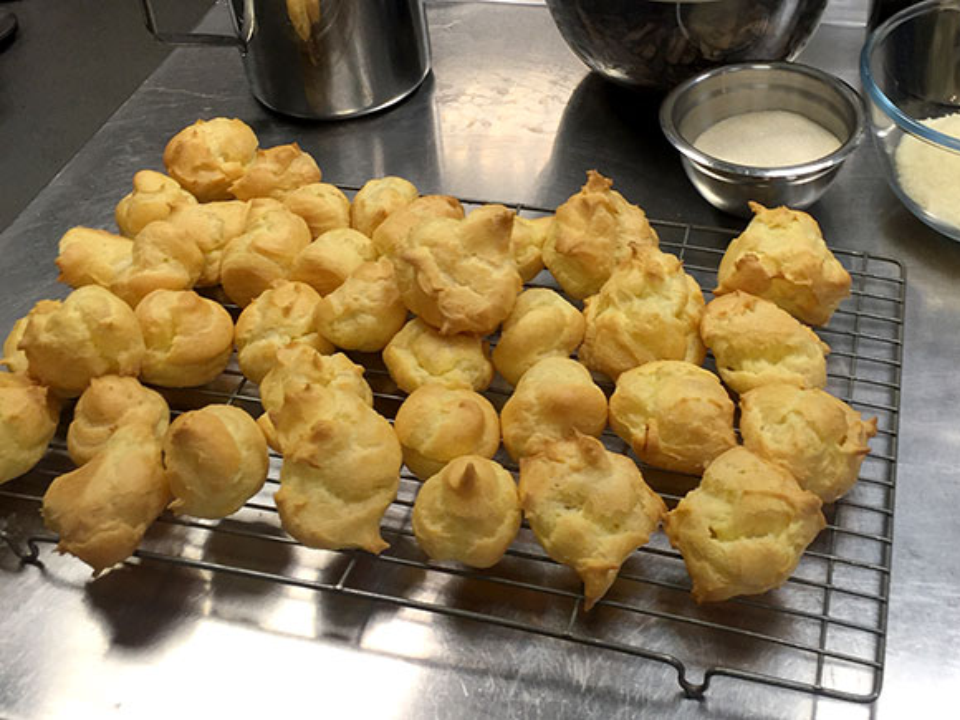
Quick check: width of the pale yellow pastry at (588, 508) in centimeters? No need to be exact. Just about 6cm.
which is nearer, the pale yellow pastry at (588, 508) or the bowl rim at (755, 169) I'd say the pale yellow pastry.
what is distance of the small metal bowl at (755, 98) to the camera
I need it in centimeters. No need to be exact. Looks like 96cm.
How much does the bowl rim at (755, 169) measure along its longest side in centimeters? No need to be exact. I'd say 12cm.
